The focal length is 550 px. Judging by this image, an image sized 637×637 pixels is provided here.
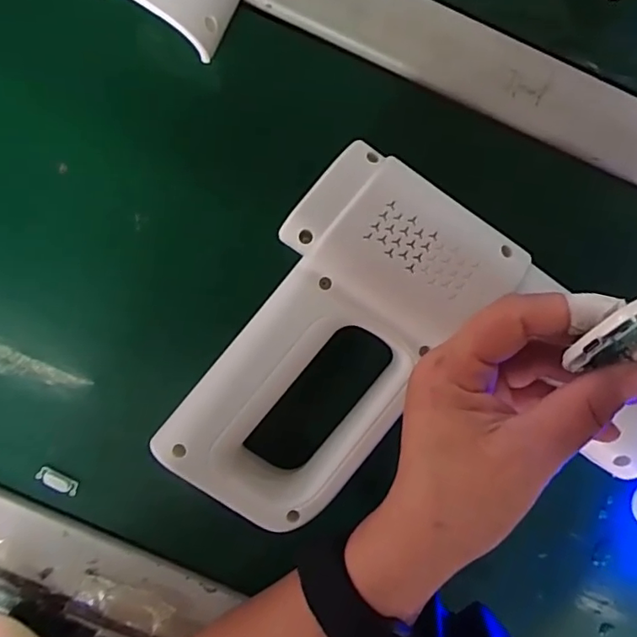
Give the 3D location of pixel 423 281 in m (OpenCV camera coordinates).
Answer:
(0.048, -0.017, 0.252)

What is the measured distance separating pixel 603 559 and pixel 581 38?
32.6cm

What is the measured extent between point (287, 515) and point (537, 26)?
0.34 meters

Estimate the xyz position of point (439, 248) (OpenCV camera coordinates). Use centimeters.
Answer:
(5.5, -3.2, 25.1)

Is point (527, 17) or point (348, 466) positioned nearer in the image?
point (348, 466)

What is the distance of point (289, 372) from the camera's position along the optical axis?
0.27m

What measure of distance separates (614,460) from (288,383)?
162 millimetres

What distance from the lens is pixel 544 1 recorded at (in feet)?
1.16

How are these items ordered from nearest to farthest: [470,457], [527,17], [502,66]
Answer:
[470,457]
[502,66]
[527,17]

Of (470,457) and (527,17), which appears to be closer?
(470,457)

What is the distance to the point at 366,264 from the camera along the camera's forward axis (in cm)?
25.5

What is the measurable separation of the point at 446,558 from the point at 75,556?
21.8 centimetres

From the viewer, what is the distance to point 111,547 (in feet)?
1.05

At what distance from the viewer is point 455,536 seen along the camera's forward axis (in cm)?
21.0

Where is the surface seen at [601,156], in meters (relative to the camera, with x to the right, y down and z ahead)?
(0.158, -0.091, 0.308)

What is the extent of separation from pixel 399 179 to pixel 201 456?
158 millimetres

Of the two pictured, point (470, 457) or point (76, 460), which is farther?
point (76, 460)

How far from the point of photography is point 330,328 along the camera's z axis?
0.27 meters

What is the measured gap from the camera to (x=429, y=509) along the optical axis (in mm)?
213

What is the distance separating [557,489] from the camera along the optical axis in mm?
322

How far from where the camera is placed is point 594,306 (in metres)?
0.20

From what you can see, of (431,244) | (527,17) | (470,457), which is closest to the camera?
(470,457)

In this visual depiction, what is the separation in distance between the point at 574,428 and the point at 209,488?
0.16m
